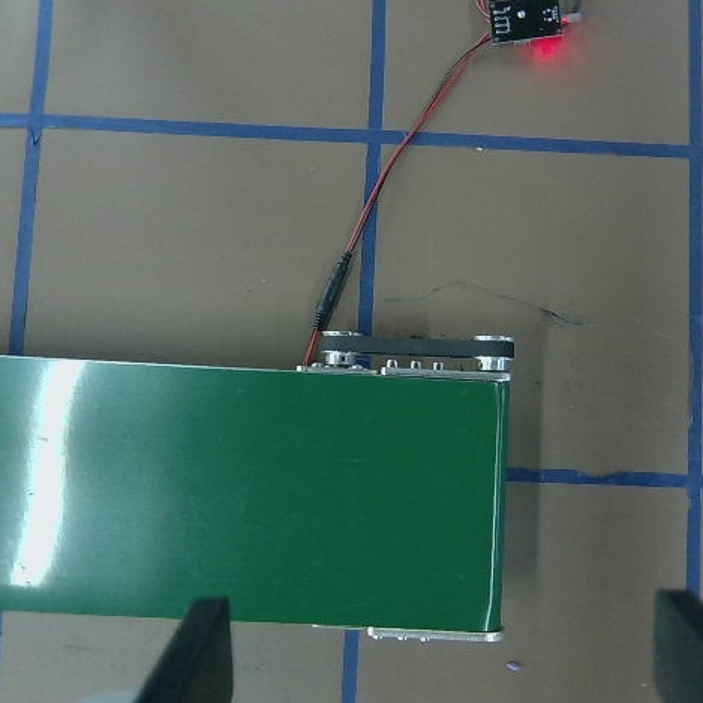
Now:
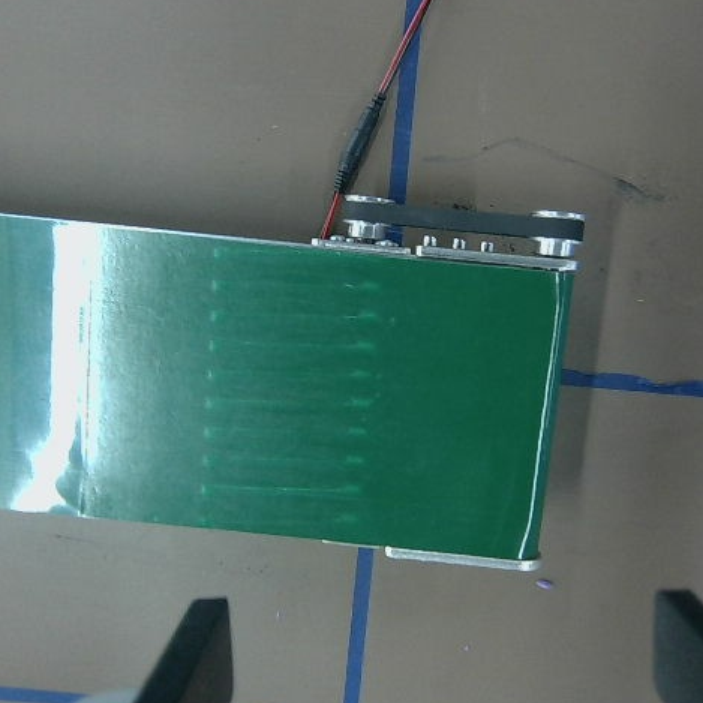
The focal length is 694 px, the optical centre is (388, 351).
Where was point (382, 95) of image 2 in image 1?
[349, 253]
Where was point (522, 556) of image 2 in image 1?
[487, 629]
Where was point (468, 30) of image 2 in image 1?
[414, 201]
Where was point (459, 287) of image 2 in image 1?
[416, 399]
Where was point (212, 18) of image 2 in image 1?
[211, 200]
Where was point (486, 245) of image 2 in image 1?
[437, 364]
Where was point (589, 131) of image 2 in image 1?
[516, 272]
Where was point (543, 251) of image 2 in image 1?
[483, 367]
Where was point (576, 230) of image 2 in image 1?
[507, 349]
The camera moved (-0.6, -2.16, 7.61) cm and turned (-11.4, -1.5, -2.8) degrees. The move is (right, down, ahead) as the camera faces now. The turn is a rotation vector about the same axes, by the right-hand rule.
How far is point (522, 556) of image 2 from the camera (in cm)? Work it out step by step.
Same point in image 1: (487, 629)
Lens distortion: small
With the camera's turn undone = (487, 629) rotated by (11.4, 1.5, 2.8) degrees = (490, 484)
Disparity in y = 484 − 556 = -72 px
Pixels from centre = 484 − 351 = 133 px
Depth = (focal length × move down − pixels from centre × move ahead) ÷ disparity = (694 × (-2.16) − 133 × 7.61) ÷ (-72) = (-1499.04 − 1012.13) ÷ (-72) = -2511.17 ÷ (-72) = 34.9 cm
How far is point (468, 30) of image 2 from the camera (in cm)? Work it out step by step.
Same point in image 1: (414, 201)
Lens distortion: small
With the camera's turn undone = (414, 201) rotated by (11.4, 1.5, 2.8) degrees = (446, 50)
Disparity in x = 446 − 468 = -22 px
Pixels from centre = 446 − 388 = 58 px
Depth = (focal length × move right − pixels from centre × move ahead) ÷ disparity = (694 × (-0.6) − 58 × 7.61) ÷ (-22) = (-416.4 − 441.38) ÷ (-22) = -857.78 ÷ (-22) = 39.0 cm
